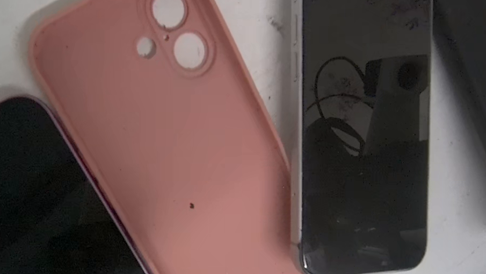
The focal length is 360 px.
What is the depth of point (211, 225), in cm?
16.2
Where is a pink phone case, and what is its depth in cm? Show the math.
Position in the image: (170, 130)
Edge pixels: (111, 204), (268, 115)
Span in the image = sqrt((268 - 111)**2 + (204 - 115)**2) = 180 px
Actual span ~ 7.9 cm
Depth = focal length * actual span / span in the image = 360 * 7.9 / 180 = 15.8 cm
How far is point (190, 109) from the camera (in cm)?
15.6
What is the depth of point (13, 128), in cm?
13.7
